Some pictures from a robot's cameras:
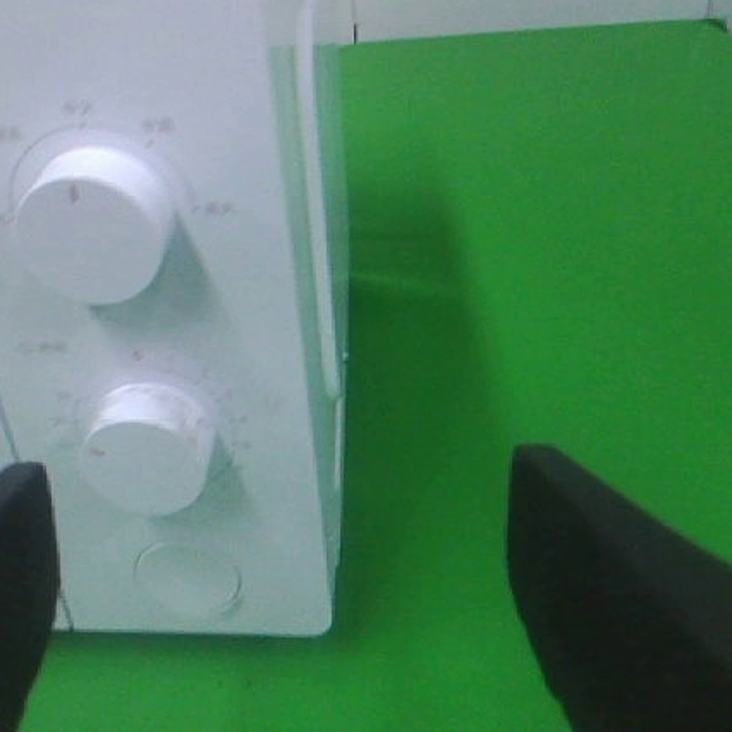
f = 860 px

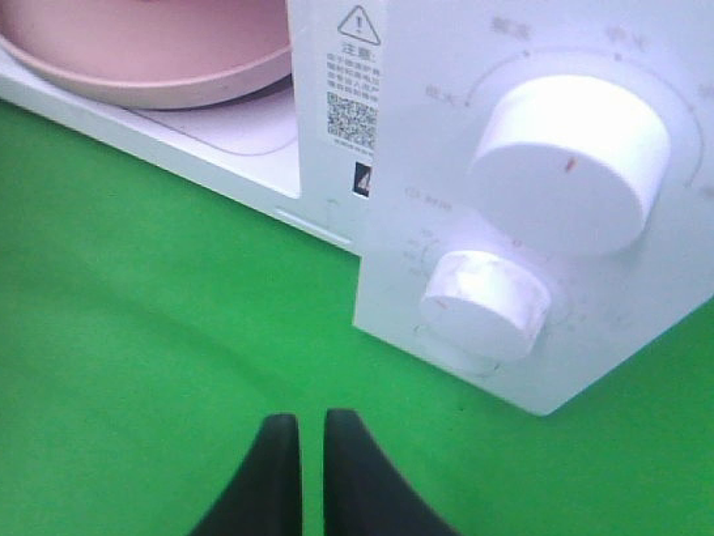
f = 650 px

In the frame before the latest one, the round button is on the left.
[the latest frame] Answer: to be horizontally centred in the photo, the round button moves left.
